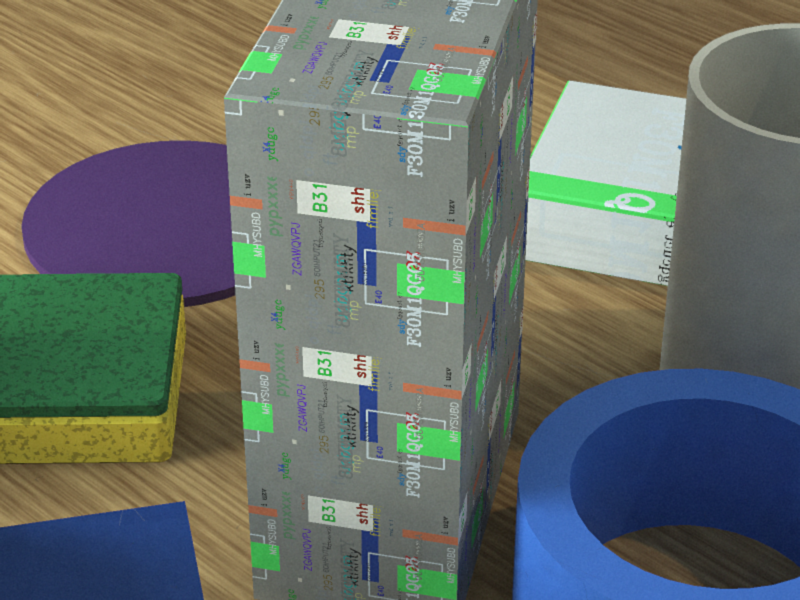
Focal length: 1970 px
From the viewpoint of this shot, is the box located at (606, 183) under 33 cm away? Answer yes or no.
No.

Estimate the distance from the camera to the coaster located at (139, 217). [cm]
70.8

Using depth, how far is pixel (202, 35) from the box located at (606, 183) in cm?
22.5

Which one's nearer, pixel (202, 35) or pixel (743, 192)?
pixel (743, 192)

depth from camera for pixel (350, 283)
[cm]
48.4

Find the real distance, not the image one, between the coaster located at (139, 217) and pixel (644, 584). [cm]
28.3

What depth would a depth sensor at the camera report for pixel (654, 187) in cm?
67.8

